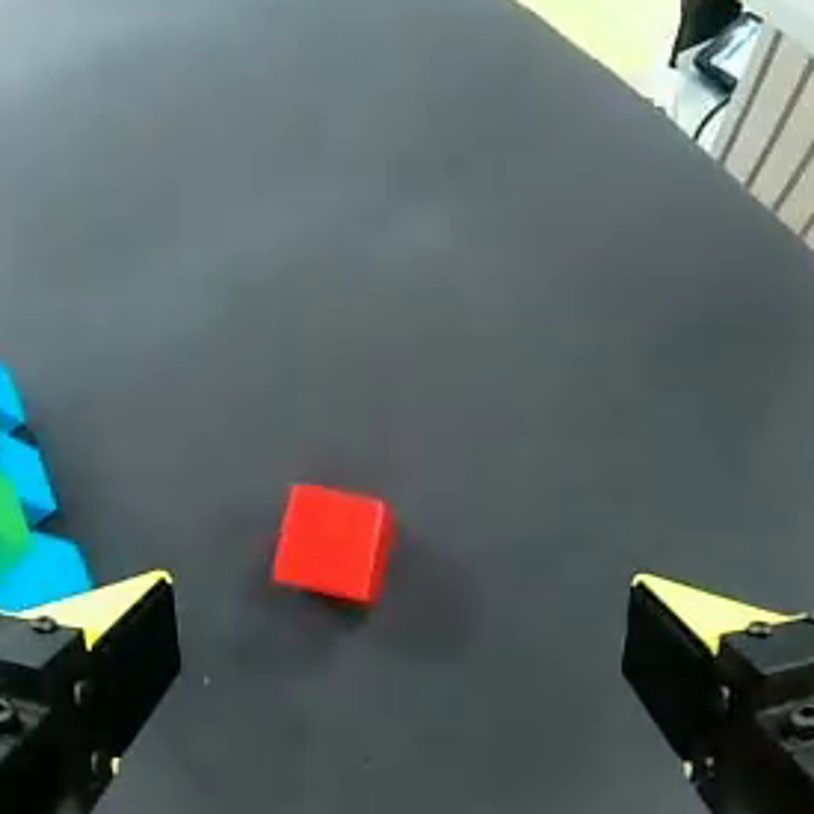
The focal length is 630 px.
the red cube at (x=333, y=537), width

Just about 3.3 cm.

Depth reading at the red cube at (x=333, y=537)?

The red cube at (x=333, y=537) sits about 18.4 cm away.

